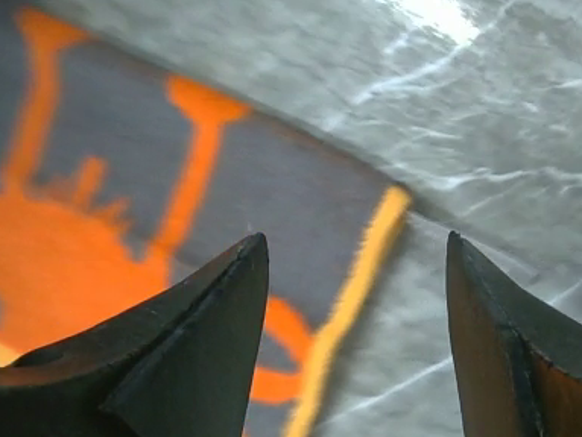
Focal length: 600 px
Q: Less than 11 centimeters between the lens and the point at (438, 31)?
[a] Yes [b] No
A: [b] No
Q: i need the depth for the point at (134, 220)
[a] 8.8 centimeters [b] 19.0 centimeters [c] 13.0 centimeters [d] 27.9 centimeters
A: [d] 27.9 centimeters
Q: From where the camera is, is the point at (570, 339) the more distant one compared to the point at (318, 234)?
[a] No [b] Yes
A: [a] No
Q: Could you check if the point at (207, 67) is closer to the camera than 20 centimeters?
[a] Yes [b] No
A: [b] No
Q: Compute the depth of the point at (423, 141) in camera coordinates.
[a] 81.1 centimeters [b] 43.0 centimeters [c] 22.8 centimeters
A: [c] 22.8 centimeters
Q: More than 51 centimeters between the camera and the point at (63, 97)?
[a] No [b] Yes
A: [a] No
